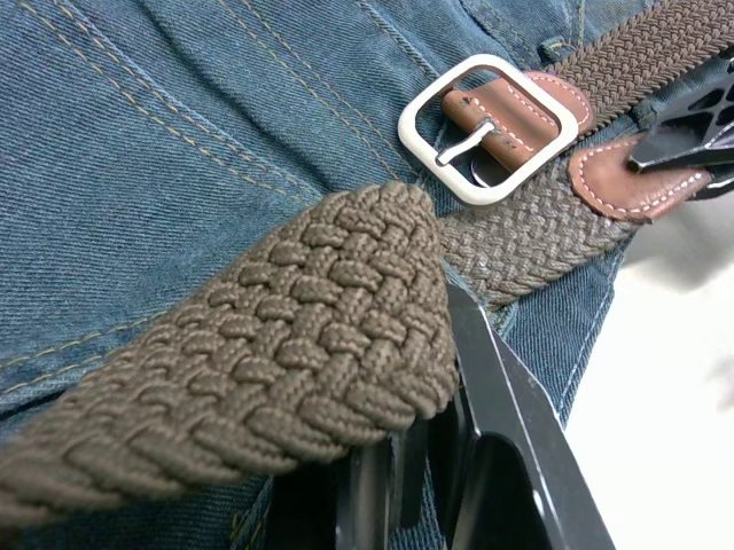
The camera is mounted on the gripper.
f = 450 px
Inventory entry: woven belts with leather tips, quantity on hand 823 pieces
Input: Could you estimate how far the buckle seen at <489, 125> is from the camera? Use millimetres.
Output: 120 mm
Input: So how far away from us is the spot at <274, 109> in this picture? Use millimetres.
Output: 117 mm
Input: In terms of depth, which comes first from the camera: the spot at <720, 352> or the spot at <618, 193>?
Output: the spot at <618, 193>
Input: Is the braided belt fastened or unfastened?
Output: The belt is unfastened.
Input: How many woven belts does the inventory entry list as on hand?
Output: 823 pieces
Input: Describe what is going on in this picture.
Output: A brown braided belt with leather ends and a pale square buckle lies across a blue denim garment. Black gripper parts reach in from the bottom and the right, close to the belt. A white surface shows at the lower right.
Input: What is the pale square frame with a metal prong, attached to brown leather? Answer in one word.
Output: Buckle
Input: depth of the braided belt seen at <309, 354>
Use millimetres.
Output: 54 mm
